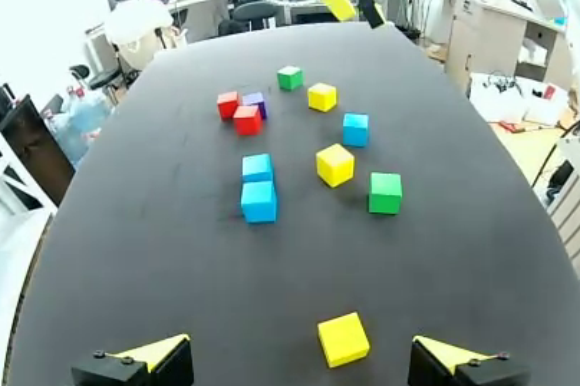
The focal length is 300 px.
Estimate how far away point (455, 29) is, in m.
1.569
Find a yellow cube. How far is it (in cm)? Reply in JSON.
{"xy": [340, 335], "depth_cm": 20.8}
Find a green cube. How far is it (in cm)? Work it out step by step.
Pixel: (386, 191)
Edges: (384, 212), (387, 173)
Apparent size = sqrt((387 - 384)^2 + (212 - 173)^2) = 39 px
Real size: about 3.9 cm
Distance = focal length * real size / apparent size = 300 * 3.9 / 39 = 30.0 cm
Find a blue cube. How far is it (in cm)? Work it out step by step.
Pixel: (259, 195)
Edges: (259, 182), (259, 223)
Apparent size = 223 - 182 = 41 px
Real size: about 4.0 cm
Distance = focal length * real size / apparent size = 300 * 4.0 / 41 = 29.3 cm
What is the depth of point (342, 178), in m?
0.326
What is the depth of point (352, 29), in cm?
66.2
